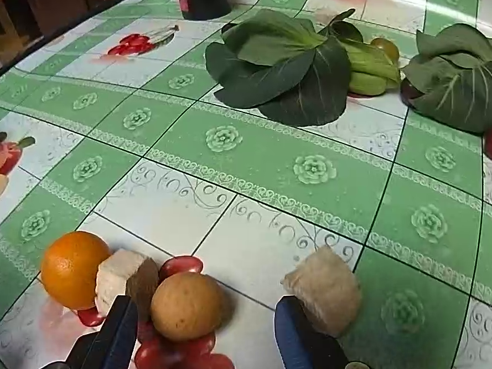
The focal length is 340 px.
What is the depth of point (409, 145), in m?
0.17
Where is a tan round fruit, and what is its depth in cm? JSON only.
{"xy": [186, 303], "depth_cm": 11.7}
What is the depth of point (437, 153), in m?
0.17
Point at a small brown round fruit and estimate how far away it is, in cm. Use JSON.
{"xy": [383, 43], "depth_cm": 20.9}
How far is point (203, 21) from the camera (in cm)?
33.2
